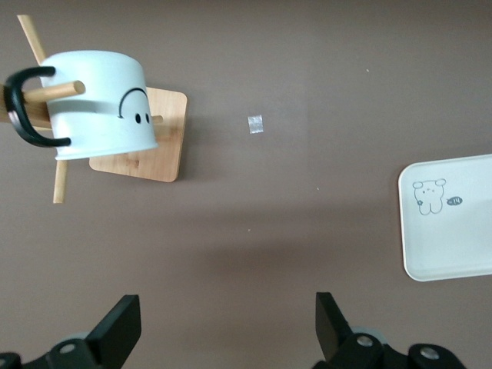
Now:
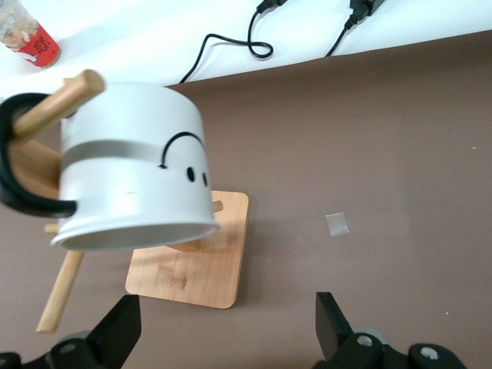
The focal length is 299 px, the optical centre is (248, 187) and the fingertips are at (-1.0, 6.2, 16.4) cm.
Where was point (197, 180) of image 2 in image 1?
[143, 120]
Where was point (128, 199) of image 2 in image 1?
[102, 139]
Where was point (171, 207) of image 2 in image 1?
[129, 142]
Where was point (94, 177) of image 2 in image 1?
[78, 125]
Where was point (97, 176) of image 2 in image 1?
[79, 124]
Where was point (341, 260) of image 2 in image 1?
[255, 151]
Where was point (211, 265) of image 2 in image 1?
[158, 151]
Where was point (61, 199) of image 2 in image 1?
[57, 137]
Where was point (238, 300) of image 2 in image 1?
[179, 176]
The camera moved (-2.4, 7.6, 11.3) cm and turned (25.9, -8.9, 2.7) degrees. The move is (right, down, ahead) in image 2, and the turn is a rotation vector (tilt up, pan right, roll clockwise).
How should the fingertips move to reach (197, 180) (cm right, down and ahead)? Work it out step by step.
Match in image 1: (143, 120)
Lens distortion: small
Without the rotation = (143, 120) rotated by (-25.9, 8.9, -2.7) degrees = (193, 262)
Parallax in y = 262 - 180 = 82 px
Pixels from centre = 262 - 187 = 75 px
Depth = (focal length × move down - pixels from centre × move ahead) / parallax = (299 × 7.6 - 75 × 11.3) / 82 = (2272.4 - 847.5) / 82 = 1424.9 / 82 = 17.4 cm
Right of the camera = (x - centre x) × depth / focal length = (197 - 248) × 17.4 / 299 = -3.0 cm
Down from the camera = (y - centre y) × depth / focal length = (180 - 187) × 17.4 / 299 = -0.4 cm
From the fingertips = (right, down, depth) - fingertips = (-3.0, -0.4, 17.4) - (-1.0, 6.2, 16.4) = (-2.0, -6.6, 1.0) cm
Would closing now pinch that exact spot? no
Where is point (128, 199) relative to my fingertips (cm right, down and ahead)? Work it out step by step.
Match in image 1: (102, 139)
Lens distortion: small
Without the rotation = (102, 139) rotated by (-25.9, 8.9, -2.7) degrees = (154, 282)
Parallax in y = 282 - 199 = 83 px
Pixels from centre = 282 - 187 = 95 px
Depth = (focal length × move down - pixels from centre × move ahead) / parallax = (299 × 7.6 - 95 × 11.3) / 83 = (2272.4 - 1073.5) / 83 = 1198.9 / 83 = 14.4 cm
Right of the camera = (x - centre x) × depth / focal length = (128 - 248) × 14.4 / 299 = -5.8 cm
Down from the camera = (y - centre y) × depth / focal length = (199 - 187) × 14.4 / 299 = 0.6 cm
From the fingertips = (right, down, depth) - fingertips = (-5.8, 0.6, 14.4) - (-1.0, 6.2, 16.4) = (-4.8, -5.6, -2.0) cm
Would closing now pinch that exact spot? no
